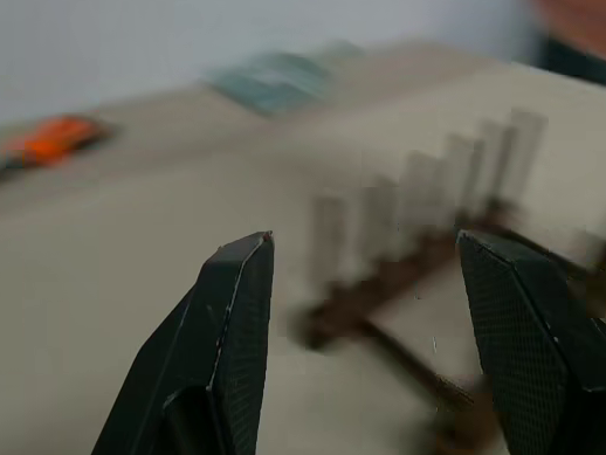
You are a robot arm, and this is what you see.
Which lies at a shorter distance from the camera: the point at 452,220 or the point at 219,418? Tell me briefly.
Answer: The point at 219,418, I think.
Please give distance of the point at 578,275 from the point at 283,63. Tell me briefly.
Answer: My estimate is 46.9 centimeters.
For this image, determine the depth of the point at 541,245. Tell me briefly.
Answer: Around 33.9 centimeters.
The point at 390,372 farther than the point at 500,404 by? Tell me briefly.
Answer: About 16.9 centimeters.
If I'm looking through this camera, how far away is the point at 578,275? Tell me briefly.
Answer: Looks like 30.5 centimeters.
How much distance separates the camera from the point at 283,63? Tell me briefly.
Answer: That's 63.3 centimeters.
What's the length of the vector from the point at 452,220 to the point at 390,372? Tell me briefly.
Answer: Roughly 15.4 centimeters in a straight line.
